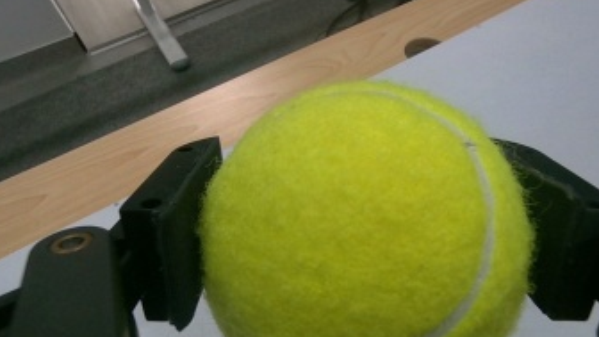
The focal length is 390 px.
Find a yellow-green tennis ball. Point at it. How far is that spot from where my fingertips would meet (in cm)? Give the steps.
Where the fingertips would meet: pixel (343, 181), depth ≈ 10.8 cm
Yellow-green tennis ball: pixel (366, 234), depth ≈ 7.0 cm
Ahead = object depth - fingertip depth = 7.0 - 10.8 = -3.8 cm
Right of the fingertips ≈ 0.3 cm
Down from the fingertips ≈ 1.1 cm
Total distance = √(ahead² + right² + down²) = √((-3.8)² + 0.3² + 1.1²) = 4.0 cm
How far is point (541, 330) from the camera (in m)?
0.24
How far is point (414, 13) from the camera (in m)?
0.47
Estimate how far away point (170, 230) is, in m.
0.08
